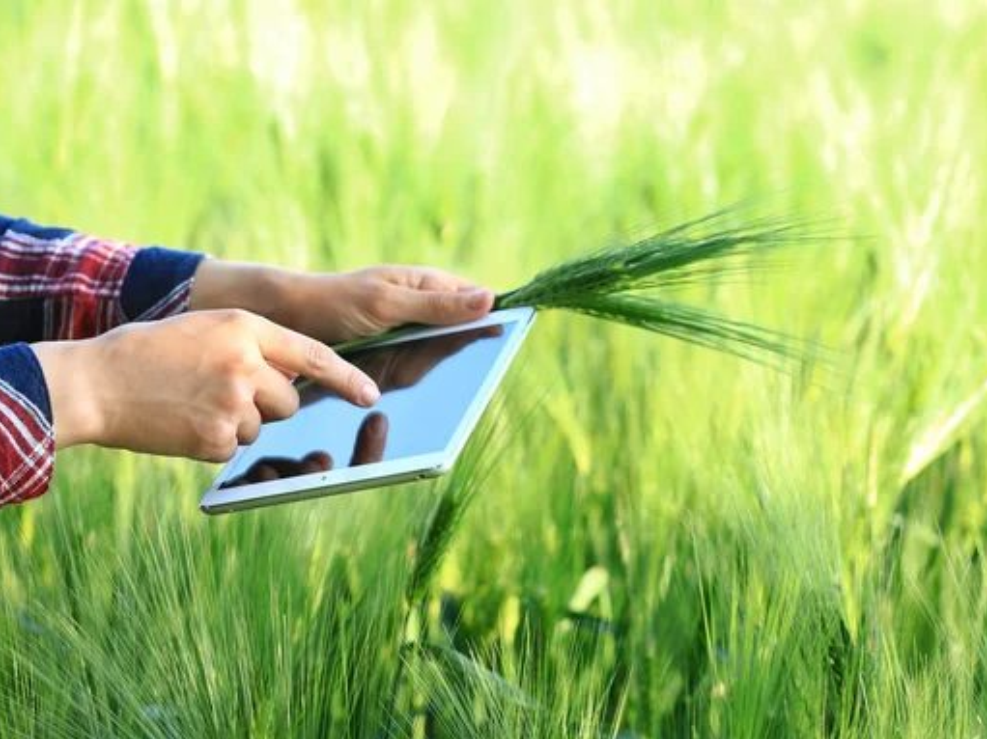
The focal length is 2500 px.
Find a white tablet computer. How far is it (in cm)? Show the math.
Pixel: (387, 429)
Opposite edges: (205, 510), (534, 313)
Span in pixels = √((534 - 205)² + (510 - 313)²) = 383 px
Real span ≈ 24.0 cm
Distance from the camera = focal length · real span / span in pixels = 2500 · 24.0 / 383 = 156.7 cm
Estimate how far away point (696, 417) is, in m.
1.769
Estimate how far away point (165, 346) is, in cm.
152.5
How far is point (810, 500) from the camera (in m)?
1.536
